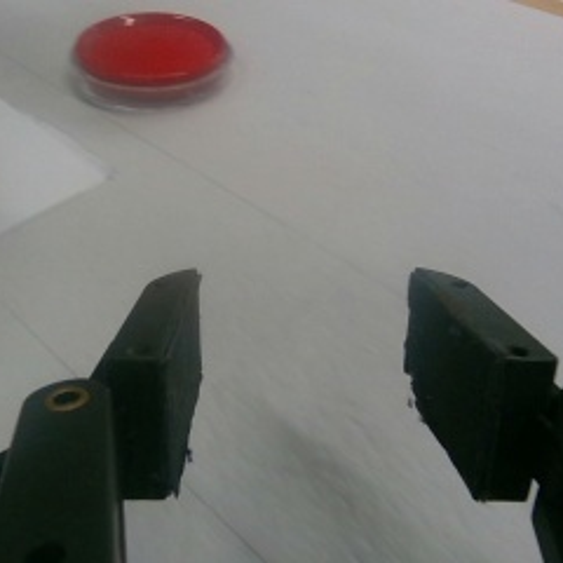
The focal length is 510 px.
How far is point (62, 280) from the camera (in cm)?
16.9
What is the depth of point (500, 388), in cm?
7.1
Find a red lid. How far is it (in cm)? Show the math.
Position in the image: (151, 50)
Opposite edges: (76, 49), (226, 49)
Apparent size = 226 − 76 = 150 px
Real size ≈ 7.3 cm
Distance = focal length × real size ÷ apparent size = 510 × 7.3 ÷ 150 = 24.8 cm
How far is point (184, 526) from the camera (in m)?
0.12
